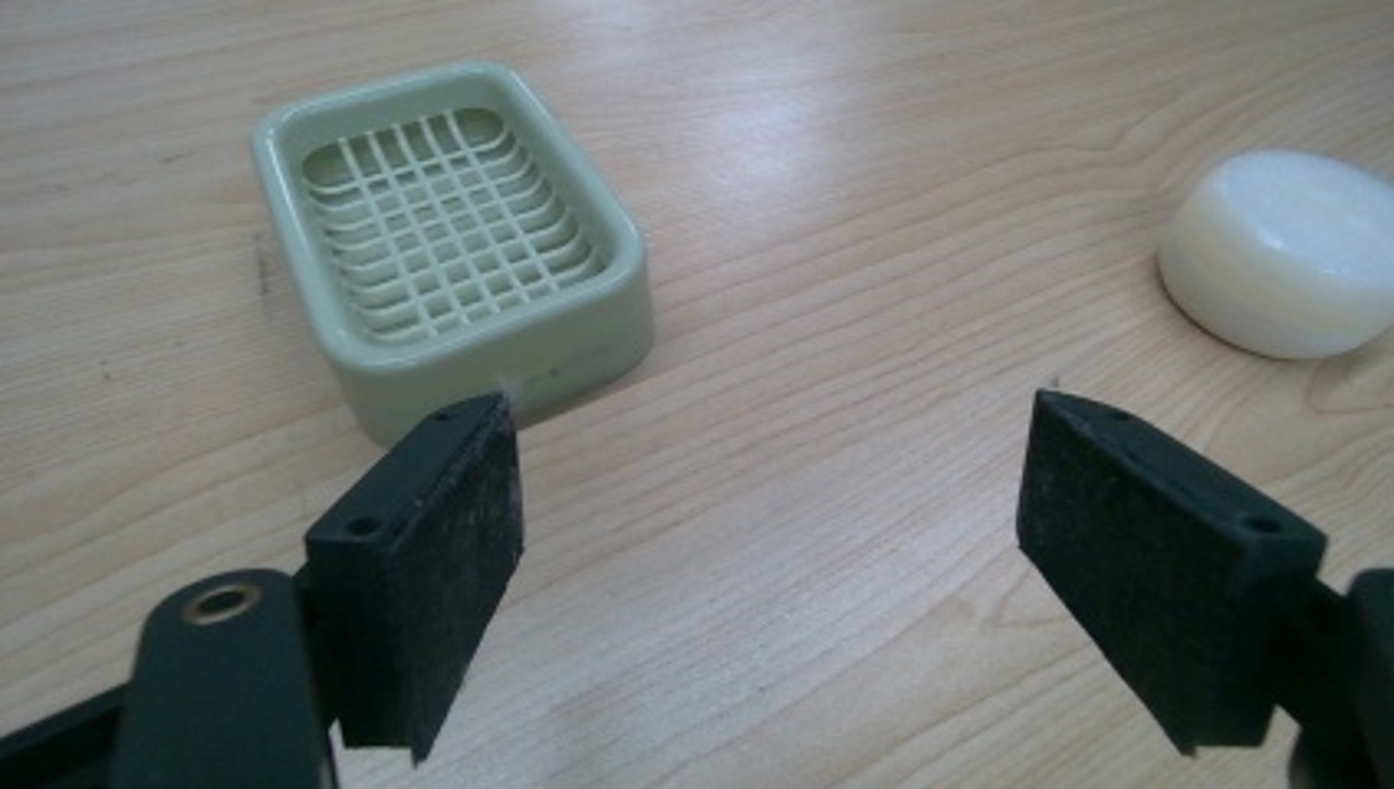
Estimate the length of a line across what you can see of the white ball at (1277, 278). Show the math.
Real size ≈ 6.5 cm
Endpoints: (1277, 152), (1277, 356)
Size in the image = 356 − 152 = 204 px
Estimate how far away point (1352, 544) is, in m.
0.182
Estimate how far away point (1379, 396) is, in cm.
21.2
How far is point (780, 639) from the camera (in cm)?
16.2
